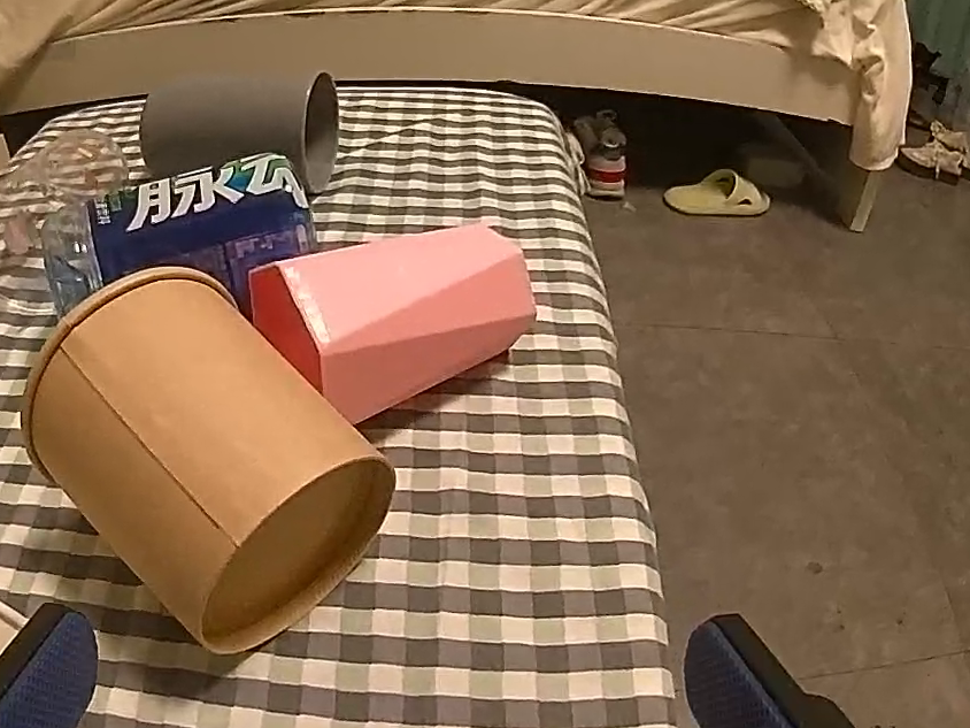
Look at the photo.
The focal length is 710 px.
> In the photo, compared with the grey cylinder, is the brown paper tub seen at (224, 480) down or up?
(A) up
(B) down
(B) down
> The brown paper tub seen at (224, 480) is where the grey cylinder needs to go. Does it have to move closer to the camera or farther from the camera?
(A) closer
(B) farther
(A) closer
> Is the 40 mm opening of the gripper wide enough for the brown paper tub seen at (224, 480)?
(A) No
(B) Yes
(A) No
